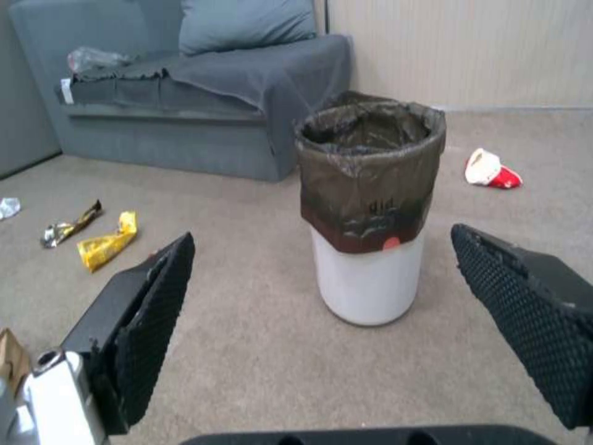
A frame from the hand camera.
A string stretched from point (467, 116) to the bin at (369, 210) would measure 121 cm.
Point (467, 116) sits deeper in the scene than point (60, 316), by 71 cm.
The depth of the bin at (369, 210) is 45 cm.
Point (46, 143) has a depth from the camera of 167 cm.
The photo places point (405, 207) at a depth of 46 cm.
